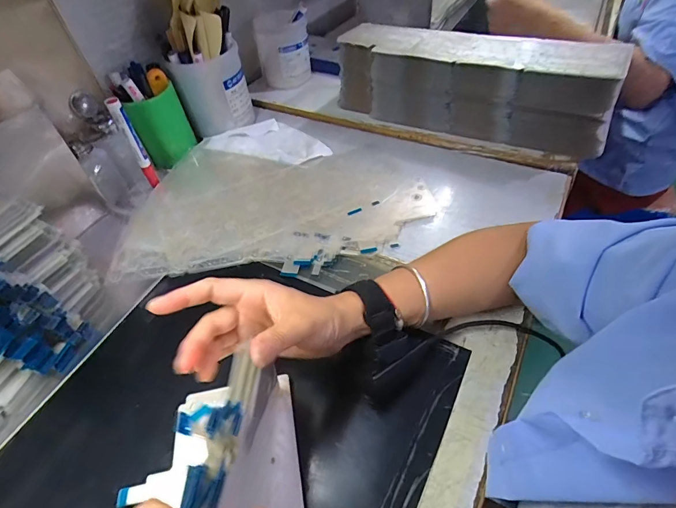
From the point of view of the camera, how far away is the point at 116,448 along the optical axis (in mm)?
347

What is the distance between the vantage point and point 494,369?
35.8 cm

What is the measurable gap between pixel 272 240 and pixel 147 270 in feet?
0.53

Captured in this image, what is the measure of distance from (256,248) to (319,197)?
12.4 cm

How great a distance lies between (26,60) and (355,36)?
19.20 inches

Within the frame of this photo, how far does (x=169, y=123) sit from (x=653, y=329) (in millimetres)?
642

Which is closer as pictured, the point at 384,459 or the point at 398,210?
the point at 384,459

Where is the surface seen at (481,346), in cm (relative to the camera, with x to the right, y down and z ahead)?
(14.1, 9.1, 37.2)

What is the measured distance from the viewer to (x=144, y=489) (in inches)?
11.82

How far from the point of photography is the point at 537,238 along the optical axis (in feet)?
1.11

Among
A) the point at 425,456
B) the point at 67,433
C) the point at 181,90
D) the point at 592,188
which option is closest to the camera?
the point at 425,456

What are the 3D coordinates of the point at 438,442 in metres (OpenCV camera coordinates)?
(0.084, 0.159, 0.320)

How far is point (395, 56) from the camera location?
594 millimetres

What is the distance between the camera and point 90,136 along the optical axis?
0.55 meters

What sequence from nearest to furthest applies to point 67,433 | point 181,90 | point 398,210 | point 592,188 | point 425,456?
1. point 425,456
2. point 67,433
3. point 398,210
4. point 181,90
5. point 592,188

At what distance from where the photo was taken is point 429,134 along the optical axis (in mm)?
633

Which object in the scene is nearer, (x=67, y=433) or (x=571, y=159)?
(x=67, y=433)

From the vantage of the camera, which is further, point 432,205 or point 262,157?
point 262,157

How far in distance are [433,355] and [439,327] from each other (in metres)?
0.03

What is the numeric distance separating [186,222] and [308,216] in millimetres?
173

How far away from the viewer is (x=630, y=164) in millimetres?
889

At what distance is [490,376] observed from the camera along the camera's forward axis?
35.4cm

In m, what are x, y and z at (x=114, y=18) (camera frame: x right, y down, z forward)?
(-0.325, -0.342, 0.552)
